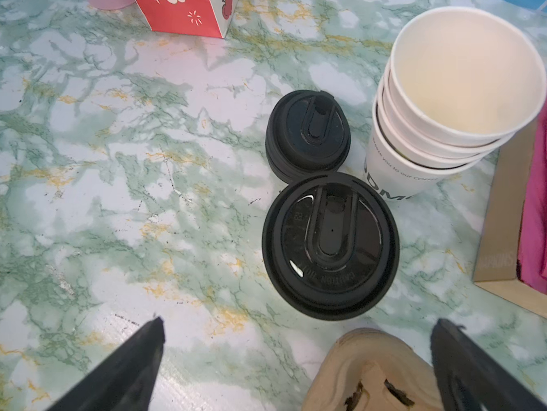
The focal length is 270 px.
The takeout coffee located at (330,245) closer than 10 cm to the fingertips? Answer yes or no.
Yes.
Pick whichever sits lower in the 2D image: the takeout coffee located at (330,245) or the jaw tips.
The jaw tips.
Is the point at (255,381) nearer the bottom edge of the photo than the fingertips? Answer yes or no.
Yes.
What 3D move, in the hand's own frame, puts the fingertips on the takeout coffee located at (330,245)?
Right by 2.3 cm; down by 2.1 cm; forward by 6.7 cm.
